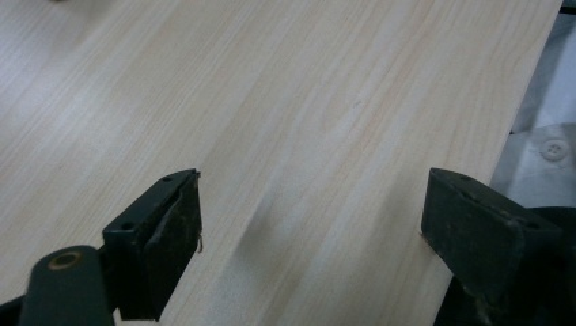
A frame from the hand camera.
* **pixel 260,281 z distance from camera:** 11.3 cm
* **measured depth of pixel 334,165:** 12.3 cm
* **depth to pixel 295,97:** 13.9 cm
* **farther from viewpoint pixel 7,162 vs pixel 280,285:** pixel 7,162
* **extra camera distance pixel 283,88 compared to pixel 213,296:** 2.8 cm
